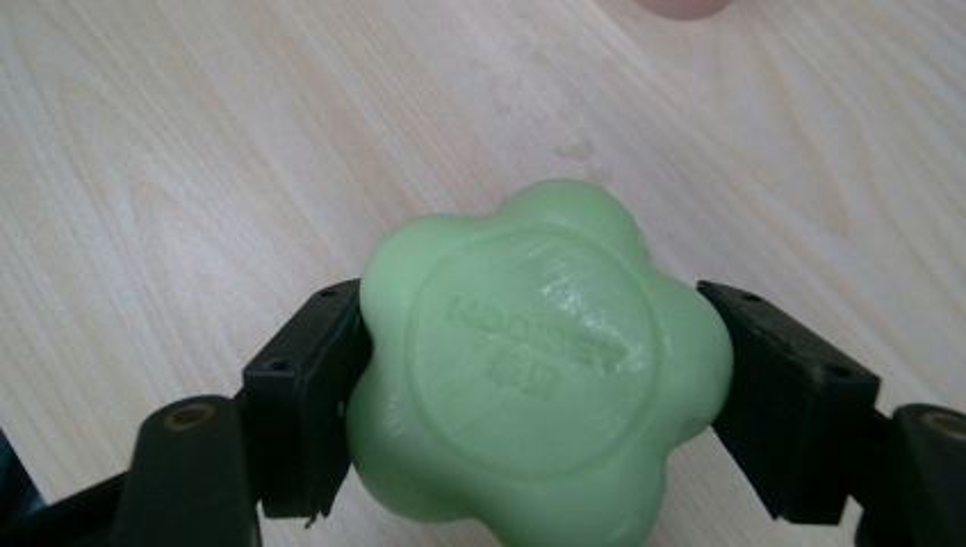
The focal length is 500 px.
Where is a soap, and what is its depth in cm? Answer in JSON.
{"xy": [547, 372], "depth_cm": 6.9}
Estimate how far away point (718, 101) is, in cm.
15.9
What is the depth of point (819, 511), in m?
0.069
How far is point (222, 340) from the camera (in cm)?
15.0
